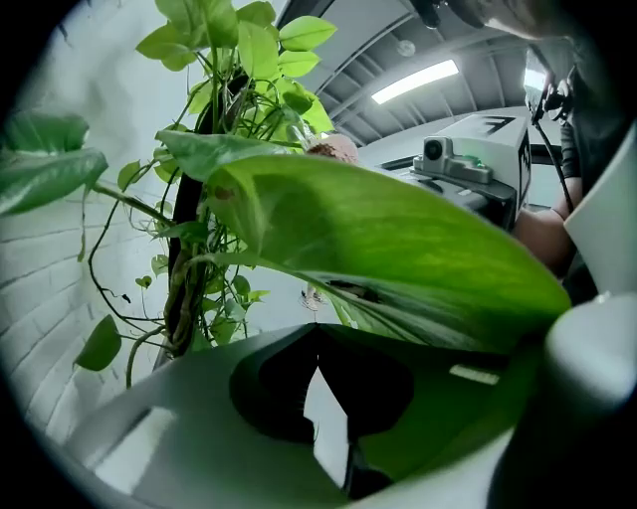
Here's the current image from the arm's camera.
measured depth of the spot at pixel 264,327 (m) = 1.40
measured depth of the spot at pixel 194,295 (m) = 0.26
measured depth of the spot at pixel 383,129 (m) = 2.49
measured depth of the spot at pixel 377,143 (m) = 2.83
